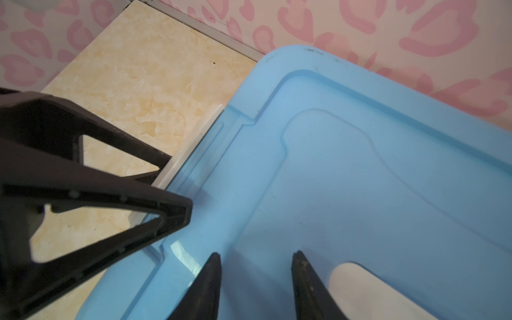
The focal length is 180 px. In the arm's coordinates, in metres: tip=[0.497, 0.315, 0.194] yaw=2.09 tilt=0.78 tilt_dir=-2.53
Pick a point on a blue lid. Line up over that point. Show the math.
Blue lid: at (360, 180)
Spot straight below the gripper: (253, 261)
Gap right in the image ≈ 0.063 m
Gap up in the image ≈ 0.041 m
Image right, in the arm's axes = (cos(yaw), sin(yaw)) = (cos(2.09), sin(2.09)) = (-0.496, 0.868)
Image up, in the arm's axes = (-sin(yaw), cos(yaw)) = (-0.868, -0.496)
Move = gap right × image right + gap up × image up = 0.063 × (-0.496, 0.868) + 0.041 × (-0.868, -0.496) = (-0.067, 0.034) m
Target = tip + move = (0.497, 0.315) + (-0.067, 0.034) = (0.430, 0.349) m
Distance to move = √((-0.067)² + 0.034²) = 0.075 m
Already lined up (within 0.02 m)? 0.075 ≥ 0.02, so no
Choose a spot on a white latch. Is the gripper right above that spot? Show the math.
White latch: at (191, 146)
Spot straight below the gripper: (253, 261)
Gap right in the image ≈ -0.041 m
Gap up in the image ≈ 0.064 m
Image right, in the arm's axes = (cos(yaw), sin(yaw)) = (cos(2.09), sin(2.09)) = (-0.496, 0.868)
Image up, in the arm's axes = (-sin(yaw), cos(yaw)) = (-0.868, -0.496)
Move = gap right × image right + gap up × image up = -0.041 × (-0.496, 0.868) + 0.064 × (-0.868, -0.496) = (-0.035, -0.067) m
Target = tip + move = (0.497, 0.315) + (-0.035, -0.067) = (0.462, 0.248) m
Distance to move = √((-0.035)² + (-0.067)²) = 0.076 m
Lined up (within 0.02 m)? 0.076 ≥ 0.02, so no
